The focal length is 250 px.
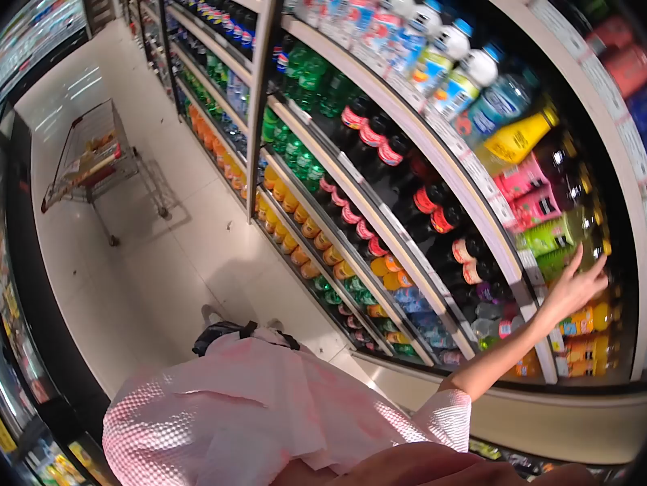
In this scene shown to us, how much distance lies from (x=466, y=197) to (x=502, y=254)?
0.448 feet

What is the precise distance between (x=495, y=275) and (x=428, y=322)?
42.7 cm

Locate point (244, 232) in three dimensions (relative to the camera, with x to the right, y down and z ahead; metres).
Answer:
(-0.586, -0.082, 1.796)

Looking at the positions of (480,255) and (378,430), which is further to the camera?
(480,255)

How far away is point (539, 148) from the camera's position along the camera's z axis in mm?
287

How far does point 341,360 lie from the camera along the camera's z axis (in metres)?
1.870

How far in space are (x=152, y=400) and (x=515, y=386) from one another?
927 millimetres

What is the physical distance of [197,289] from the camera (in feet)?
5.188

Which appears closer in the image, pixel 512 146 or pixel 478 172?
pixel 512 146

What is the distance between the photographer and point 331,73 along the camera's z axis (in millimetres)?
576

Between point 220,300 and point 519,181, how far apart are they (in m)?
1.761

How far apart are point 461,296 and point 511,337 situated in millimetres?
313

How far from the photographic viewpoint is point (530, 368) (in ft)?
1.648

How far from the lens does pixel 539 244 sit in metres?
0.341

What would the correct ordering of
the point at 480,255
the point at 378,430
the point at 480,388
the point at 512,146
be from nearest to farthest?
the point at 378,430
the point at 512,146
the point at 480,388
the point at 480,255

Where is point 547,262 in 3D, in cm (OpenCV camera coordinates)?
(45.4, 3.9, 34.9)

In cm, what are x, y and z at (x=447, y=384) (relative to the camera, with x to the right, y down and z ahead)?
(26.6, 30.1, 41.9)

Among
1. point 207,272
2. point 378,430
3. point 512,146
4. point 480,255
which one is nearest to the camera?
point 378,430

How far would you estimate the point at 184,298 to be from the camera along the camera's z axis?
149.1 centimetres

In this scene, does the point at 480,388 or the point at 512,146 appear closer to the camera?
the point at 512,146

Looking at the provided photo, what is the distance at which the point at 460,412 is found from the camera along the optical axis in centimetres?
31.2

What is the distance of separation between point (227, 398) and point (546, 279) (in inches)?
23.00

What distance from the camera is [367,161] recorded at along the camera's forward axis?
74.0cm
